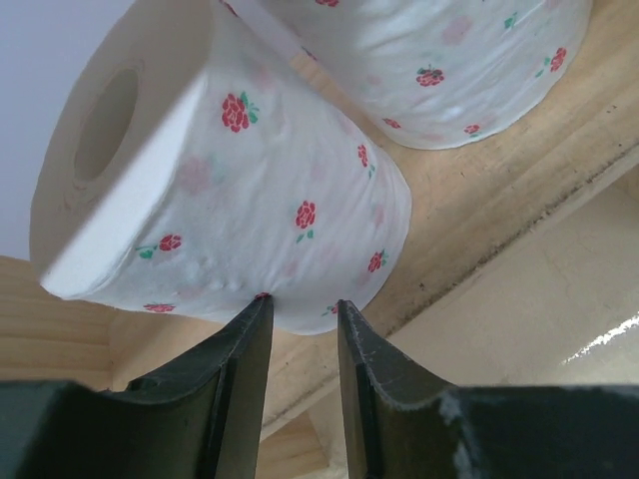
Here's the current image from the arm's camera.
Input: How far from the camera would you say point (428, 191) is?
Output: roughly 7.0 in
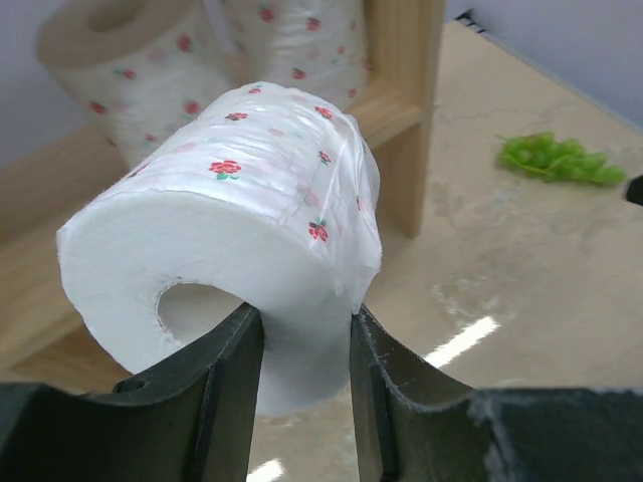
Input: How far from the camera would you say point (293, 101) is?
Output: roughly 6.4 in
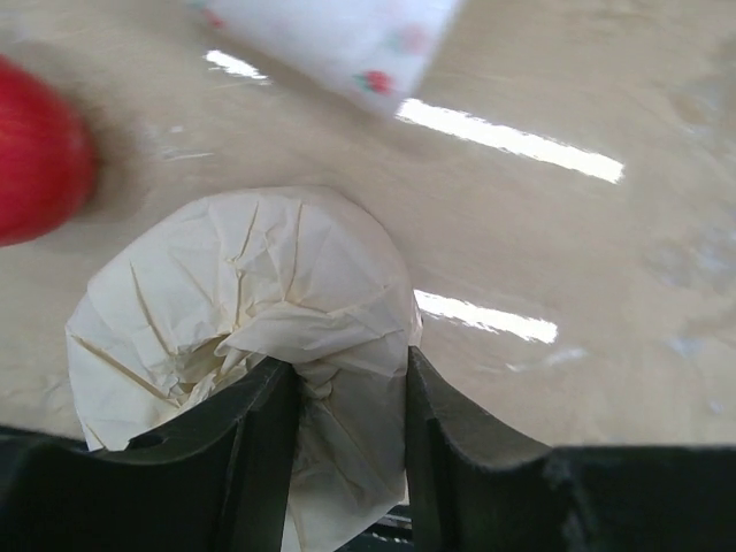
Input: How far from the camera would you say point (79, 155) is?
Output: roughly 7.6 in
